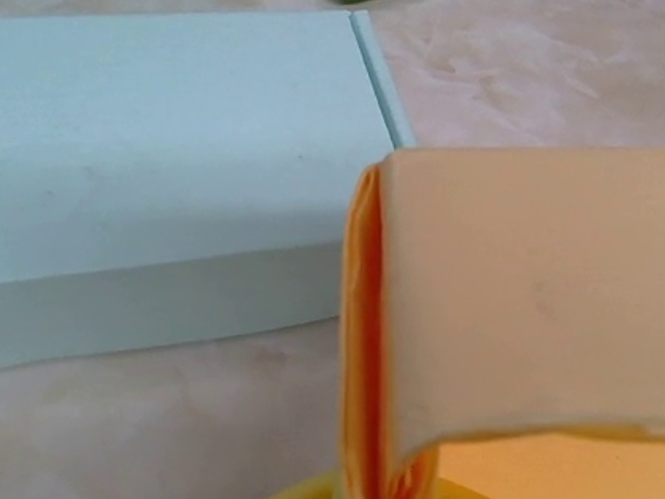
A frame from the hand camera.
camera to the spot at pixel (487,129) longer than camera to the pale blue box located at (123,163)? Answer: Yes
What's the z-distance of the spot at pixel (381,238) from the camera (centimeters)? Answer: 7.0 cm
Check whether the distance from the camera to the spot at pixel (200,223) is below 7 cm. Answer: No
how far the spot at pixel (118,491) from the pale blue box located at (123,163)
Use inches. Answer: 3.6 in
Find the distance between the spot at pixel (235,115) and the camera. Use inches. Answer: 7.8 in
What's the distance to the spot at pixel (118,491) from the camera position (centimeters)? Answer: 17.4 cm
